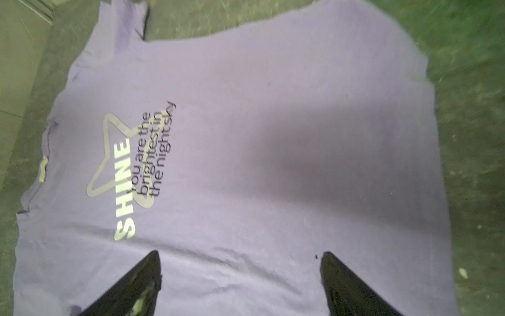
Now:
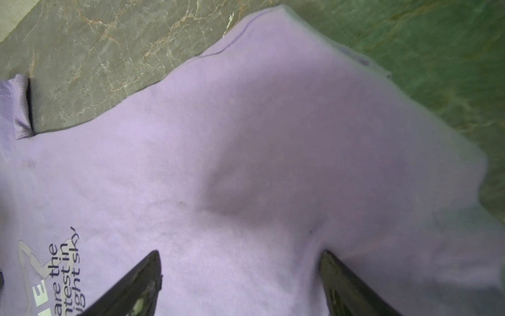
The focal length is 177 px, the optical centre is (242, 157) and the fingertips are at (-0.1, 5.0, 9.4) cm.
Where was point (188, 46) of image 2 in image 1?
[291, 3]
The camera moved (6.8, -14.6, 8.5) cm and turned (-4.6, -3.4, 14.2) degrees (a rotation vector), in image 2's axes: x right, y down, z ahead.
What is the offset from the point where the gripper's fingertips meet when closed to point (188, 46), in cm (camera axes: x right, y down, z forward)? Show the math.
Match in image 1: (291, 3)
Lens distortion: small, but non-square pixels can throw off triangulation
Estimated depth ≈ 13.4 cm
Right of the camera ≈ -4.1 cm
Down from the camera ≈ -7.9 cm
From the fingertips = (right, down, depth) − fingertips = (-4.1, -7.9, 13.4) − (-0.1, 5.0, 9.4) = (-4.0, -12.9, 4.0) cm
If I closed now, would that point be between the fingertips? no
